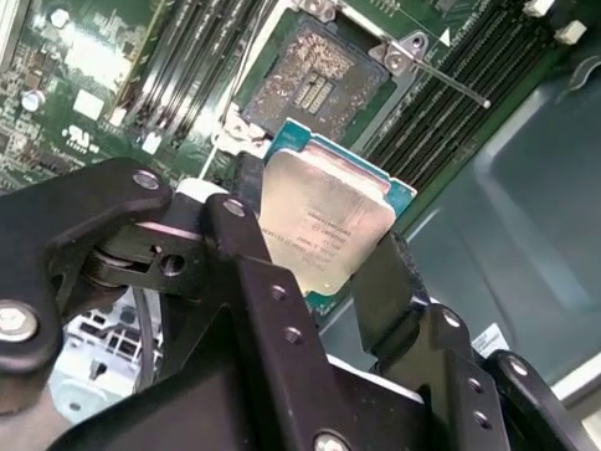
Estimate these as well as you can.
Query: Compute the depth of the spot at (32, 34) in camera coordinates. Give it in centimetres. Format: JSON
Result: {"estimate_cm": 24}
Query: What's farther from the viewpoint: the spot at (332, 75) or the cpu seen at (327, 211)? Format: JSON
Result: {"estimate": "spot at (332, 75)"}
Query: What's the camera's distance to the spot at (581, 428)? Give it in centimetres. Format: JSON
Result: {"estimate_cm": 10}
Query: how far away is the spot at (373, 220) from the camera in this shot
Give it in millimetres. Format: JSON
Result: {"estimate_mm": 150}
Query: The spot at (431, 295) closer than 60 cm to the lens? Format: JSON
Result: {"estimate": true}
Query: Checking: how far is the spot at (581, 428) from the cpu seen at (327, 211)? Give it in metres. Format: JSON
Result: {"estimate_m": 0.08}
